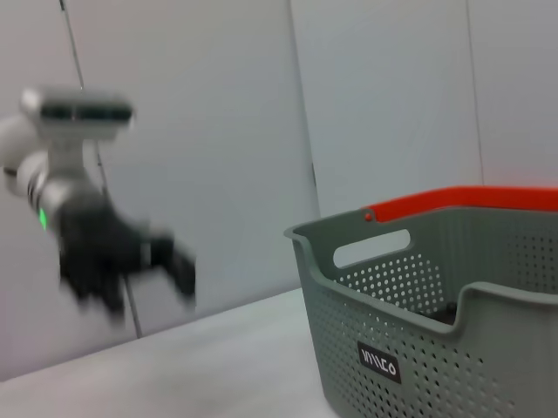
[request] When you look at this photo, can you tell me which of the two, the bin at (436, 332) or the spot at (258, 143), is positioned farther away from the camera that took it?
[reply] The spot at (258, 143)
[request] Give me the depth of the spot at (349, 348).
[reply] 0.490 metres
[request] Looking at this photo, what's the depth of the spot at (496, 273)?
[reply] 0.640 metres
[request] Identify the one closer to the camera: the spot at (444, 276) or the spot at (57, 302).
[reply] The spot at (444, 276)
[request] Need depth of the spot at (411, 340) from the camera.
[reply] 0.395 metres
[request] How far off is the spot at (411, 340) from the bin at (436, 332)?
[reply] 0.040 metres
